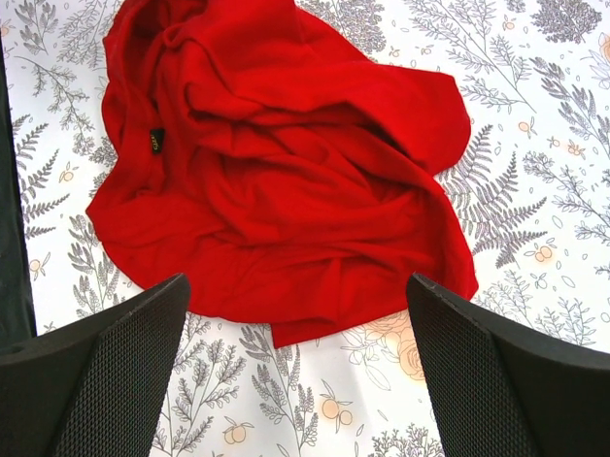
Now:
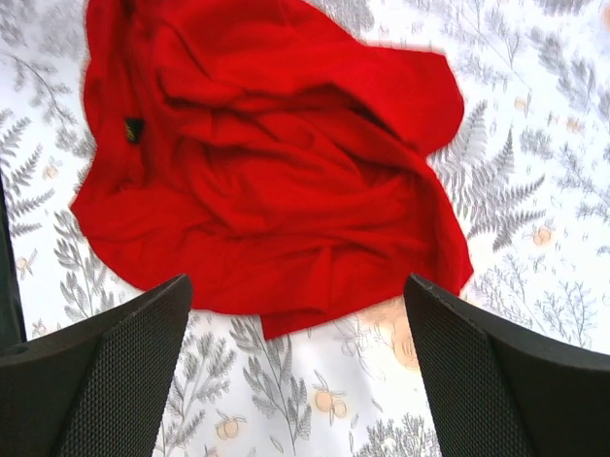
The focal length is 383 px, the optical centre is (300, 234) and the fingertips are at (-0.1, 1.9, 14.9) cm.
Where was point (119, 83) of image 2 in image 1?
[142, 94]
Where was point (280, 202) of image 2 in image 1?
[293, 213]
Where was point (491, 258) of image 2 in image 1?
[494, 273]
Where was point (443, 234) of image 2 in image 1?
[449, 249]
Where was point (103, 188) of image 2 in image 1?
[120, 194]
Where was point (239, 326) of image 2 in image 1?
[249, 334]
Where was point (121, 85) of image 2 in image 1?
[145, 96]
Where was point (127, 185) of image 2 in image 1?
[144, 192]
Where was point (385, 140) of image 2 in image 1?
[395, 157]
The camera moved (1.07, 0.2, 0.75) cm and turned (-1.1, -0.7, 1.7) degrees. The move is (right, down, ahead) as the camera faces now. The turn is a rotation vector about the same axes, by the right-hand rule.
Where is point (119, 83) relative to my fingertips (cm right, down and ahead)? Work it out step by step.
Match in image 1: (142, 94)
Lens distortion: small
With the camera's turn undone = (142, 94) rotated by (1.1, 0.7, -1.7) degrees = (142, 91)
Parallax in x = 142 − 119 = 23 px
Pixels from centre = 142 − 300 = -158 px
Depth = (focal length × move right − pixels from centre × move ahead) ÷ parallax = (383 × 1.07 − (-158) × 0.75) ÷ 23 = (409.81 − (-118.5)) ÷ 23 = 528.31 ÷ 23 = 23.0 cm
Right of the camera ≈ -11.0 cm
Down from the camera ≈ -9.2 cm
Offset = (right, down, depth) − fingertips = (-11.0, -9.2, 23.0) − (-0.1, 1.9, 14.9) = (-10.9, -11.1, 8.1) cm
Is that point where the fingertips would close? no
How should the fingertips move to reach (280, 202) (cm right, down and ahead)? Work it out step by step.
Match in image 1: (293, 213)
Lens distortion: small
With the camera's turn undone = (293, 213) rotated by (1.1, 0.7, -1.7) degrees = (297, 206)
Parallax in x = 297 − 280 = 17 px
Pixels from centre = 297 − 300 = -3 px
Depth = (focal length × move right − pixels from centre × move ahead) ÷ parallax = (383 × 1.07 − (-3) × 0.75) ÷ 17 = (409.81 − (-2.25)) ÷ 17 = 412.06 ÷ 17 = 24.2 cm
Right of the camera = (x − centre x) × depth ÷ focal length = (280 − 300) × 24.2 ÷ 383 = -1.3 cm
Down from the camera = (y − centre y) × depth ÷ focal length = (202 − 234) × 24.2 ÷ 383 = -2.0 cm
Offset = (right, down, depth) − fingertips = (-1.3, -2.0, 24.2) − (-0.1, 1.9, 14.9) = (-1.2, -3.9, 9.3) cm
Is that point where the fingertips would close? no
